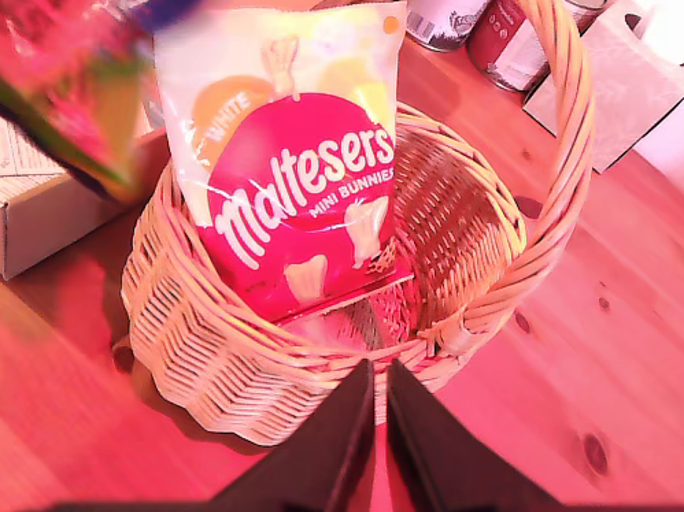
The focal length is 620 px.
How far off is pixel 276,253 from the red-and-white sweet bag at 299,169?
42 millimeters
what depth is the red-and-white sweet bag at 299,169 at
290 millimeters
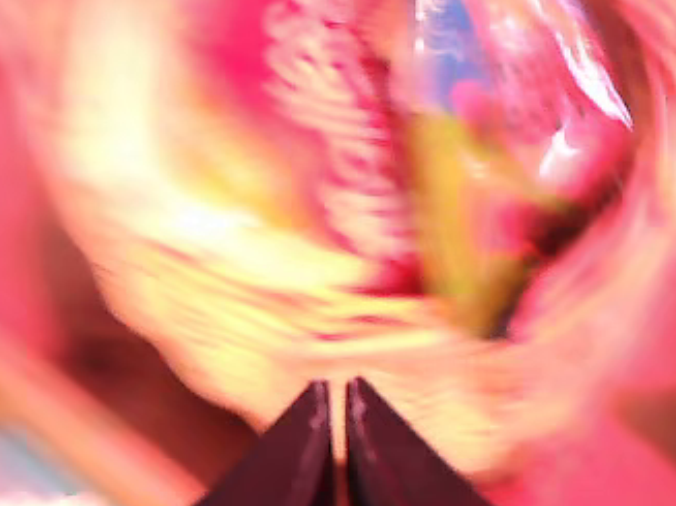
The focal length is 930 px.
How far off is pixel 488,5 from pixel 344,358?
90 millimeters
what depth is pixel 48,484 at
320 millimeters
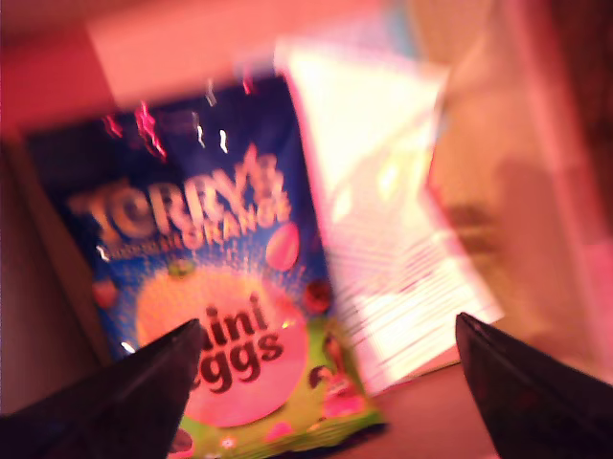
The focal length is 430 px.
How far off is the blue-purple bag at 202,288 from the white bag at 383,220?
74 millimeters
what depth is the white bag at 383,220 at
171 millimeters
